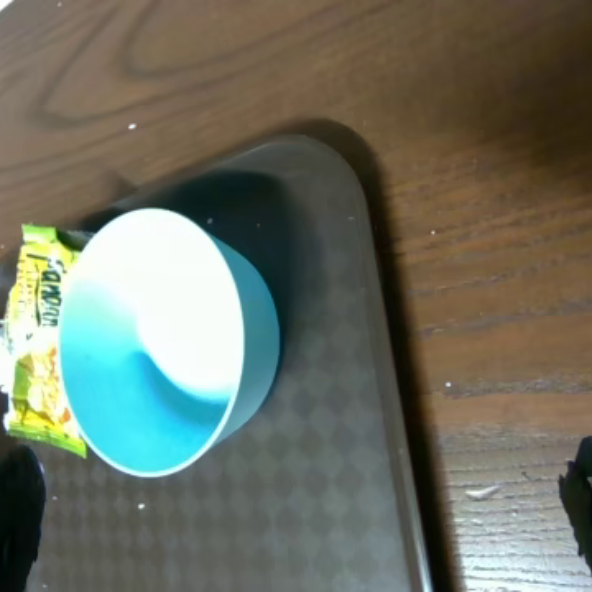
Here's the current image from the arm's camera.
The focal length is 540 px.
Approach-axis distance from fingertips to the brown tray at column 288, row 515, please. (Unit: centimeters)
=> ~11.1 centimeters
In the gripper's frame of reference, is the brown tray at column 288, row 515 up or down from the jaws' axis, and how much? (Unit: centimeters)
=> down 12.6 centimeters
